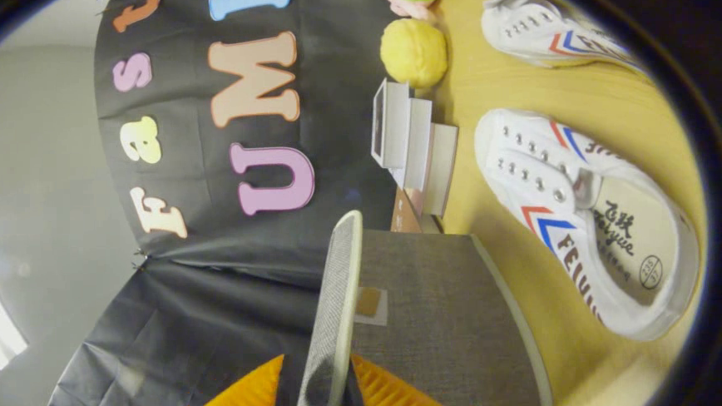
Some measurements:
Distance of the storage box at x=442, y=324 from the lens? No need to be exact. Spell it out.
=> one hundred seventy-eight millimetres
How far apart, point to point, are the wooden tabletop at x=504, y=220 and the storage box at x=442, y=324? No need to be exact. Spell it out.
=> one hundred forty-seven millimetres
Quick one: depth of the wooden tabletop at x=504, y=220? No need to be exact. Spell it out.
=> two hundred sixty-one millimetres
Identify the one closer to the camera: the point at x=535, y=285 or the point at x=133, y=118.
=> the point at x=535, y=285
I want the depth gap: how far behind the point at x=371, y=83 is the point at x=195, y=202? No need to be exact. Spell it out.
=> two hundred fifty-one millimetres
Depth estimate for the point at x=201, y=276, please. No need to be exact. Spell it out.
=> one thousand one hundred twenty-four millimetres
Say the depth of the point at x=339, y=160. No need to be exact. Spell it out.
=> nine hundred eighty-eight millimetres
